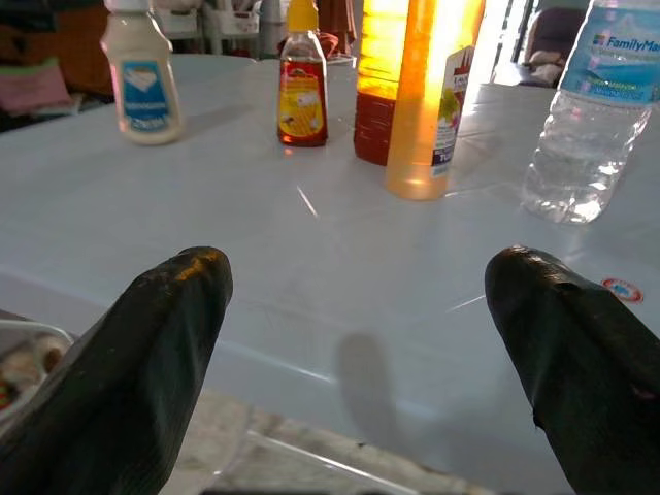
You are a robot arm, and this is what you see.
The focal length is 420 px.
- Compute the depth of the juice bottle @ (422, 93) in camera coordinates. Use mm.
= 306
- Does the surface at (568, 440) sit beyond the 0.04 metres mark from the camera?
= Yes.
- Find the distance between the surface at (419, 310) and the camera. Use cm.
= 24.2
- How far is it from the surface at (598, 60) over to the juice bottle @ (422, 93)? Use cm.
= 11.2
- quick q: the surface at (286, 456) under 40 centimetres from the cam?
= No.
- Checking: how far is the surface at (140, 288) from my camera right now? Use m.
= 0.074
